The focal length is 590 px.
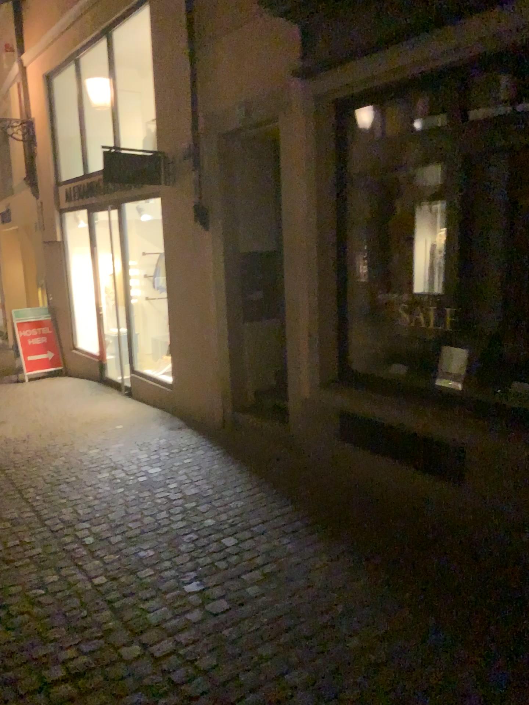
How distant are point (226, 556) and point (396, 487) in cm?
132

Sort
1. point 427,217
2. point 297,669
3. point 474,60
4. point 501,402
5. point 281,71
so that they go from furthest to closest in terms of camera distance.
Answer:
point 281,71, point 427,217, point 501,402, point 474,60, point 297,669

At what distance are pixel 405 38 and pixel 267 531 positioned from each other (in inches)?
119

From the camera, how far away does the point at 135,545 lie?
3.44 metres

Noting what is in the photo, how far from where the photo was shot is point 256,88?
4582 mm

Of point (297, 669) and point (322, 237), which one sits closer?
point (297, 669)

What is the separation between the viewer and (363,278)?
462 cm

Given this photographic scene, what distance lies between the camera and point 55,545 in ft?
11.6

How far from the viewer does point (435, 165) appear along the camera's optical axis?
12.3 feet

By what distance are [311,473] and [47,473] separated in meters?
2.16

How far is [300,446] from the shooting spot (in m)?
4.87

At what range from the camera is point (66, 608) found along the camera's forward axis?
2.83 m

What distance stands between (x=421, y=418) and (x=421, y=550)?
88 cm

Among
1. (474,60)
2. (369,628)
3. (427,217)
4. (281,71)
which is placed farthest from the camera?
(281,71)

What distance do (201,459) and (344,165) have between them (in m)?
2.61

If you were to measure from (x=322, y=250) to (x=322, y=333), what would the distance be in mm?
624

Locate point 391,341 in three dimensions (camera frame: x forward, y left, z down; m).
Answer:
(4.48, -0.98, -0.02)

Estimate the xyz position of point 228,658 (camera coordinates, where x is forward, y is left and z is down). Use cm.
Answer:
(241, 14, 129)

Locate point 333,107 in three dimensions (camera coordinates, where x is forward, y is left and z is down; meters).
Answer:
(4.09, -0.49, -1.66)

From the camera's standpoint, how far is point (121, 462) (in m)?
4.93

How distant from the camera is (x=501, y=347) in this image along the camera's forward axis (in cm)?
382

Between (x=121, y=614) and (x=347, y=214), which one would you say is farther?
(x=347, y=214)

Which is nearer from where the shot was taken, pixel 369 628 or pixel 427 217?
pixel 369 628
